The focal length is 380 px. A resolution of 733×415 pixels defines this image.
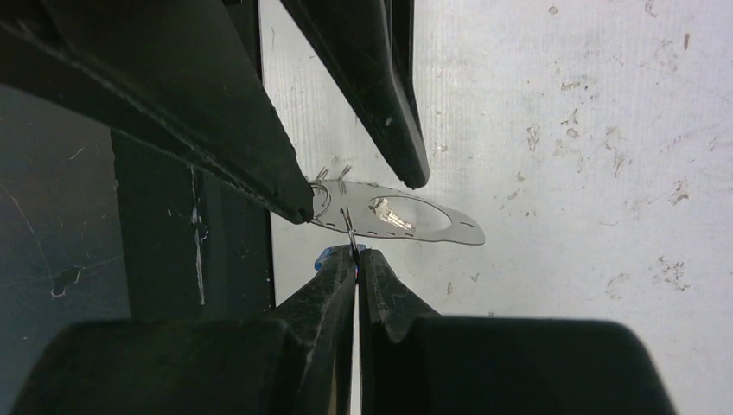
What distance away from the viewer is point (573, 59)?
30.3cm

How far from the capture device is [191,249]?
33.7 centimetres

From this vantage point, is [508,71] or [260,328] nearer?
[260,328]

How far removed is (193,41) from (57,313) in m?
0.403

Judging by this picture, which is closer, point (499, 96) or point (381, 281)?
point (381, 281)

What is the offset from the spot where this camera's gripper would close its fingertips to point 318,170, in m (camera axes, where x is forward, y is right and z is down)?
(0.174, -0.036, -0.049)

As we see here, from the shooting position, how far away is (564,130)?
31.1 cm

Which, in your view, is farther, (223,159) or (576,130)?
(576,130)

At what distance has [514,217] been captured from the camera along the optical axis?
1.057 ft

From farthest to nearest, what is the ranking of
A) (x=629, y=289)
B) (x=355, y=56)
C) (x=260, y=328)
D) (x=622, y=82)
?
(x=629, y=289) → (x=622, y=82) → (x=355, y=56) → (x=260, y=328)

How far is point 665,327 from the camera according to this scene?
0.330m

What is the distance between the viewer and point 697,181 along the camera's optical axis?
31.2 centimetres

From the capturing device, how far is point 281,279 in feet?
1.111

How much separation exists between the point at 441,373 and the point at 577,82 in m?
0.342

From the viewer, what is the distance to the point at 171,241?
33.7 cm

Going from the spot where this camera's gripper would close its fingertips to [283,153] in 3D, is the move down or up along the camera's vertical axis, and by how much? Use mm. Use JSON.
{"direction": "up", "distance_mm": 33}

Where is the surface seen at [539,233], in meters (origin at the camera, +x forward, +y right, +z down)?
(0.323, 0.152, 0.023)

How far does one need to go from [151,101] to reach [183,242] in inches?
11.74

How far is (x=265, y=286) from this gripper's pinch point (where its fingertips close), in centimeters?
21.5

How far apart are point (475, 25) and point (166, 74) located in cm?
29.3

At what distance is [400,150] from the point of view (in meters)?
0.093

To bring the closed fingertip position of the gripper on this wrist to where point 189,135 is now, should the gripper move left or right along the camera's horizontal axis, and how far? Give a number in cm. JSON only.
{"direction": "left", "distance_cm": 3.3}

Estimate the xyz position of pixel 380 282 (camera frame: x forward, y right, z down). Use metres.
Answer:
(0.100, 0.004, 0.020)

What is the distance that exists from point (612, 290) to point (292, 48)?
0.346 m

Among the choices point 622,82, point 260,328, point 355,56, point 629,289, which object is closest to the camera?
point 260,328

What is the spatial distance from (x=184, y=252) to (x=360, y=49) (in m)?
0.321

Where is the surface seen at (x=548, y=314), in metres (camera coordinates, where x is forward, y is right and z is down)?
(0.332, 0.164, 0.096)
